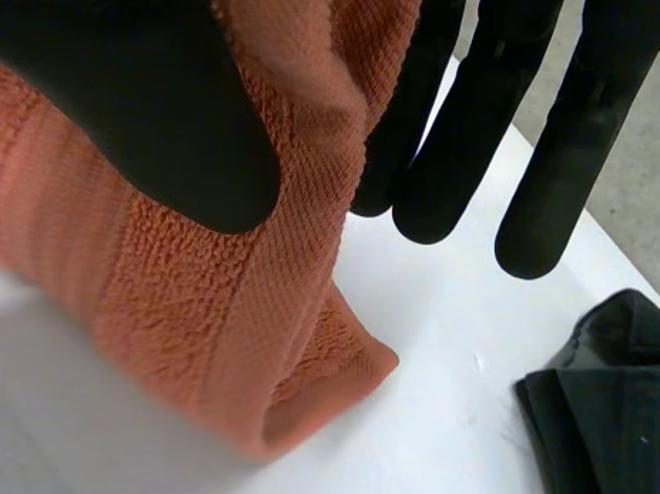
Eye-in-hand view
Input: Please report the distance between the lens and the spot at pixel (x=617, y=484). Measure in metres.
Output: 0.190
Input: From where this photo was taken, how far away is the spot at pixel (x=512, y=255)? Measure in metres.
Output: 0.116
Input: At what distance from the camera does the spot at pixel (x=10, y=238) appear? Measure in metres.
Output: 0.131
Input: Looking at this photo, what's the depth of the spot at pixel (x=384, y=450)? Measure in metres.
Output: 0.192
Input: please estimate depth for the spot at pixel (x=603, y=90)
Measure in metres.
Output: 0.112
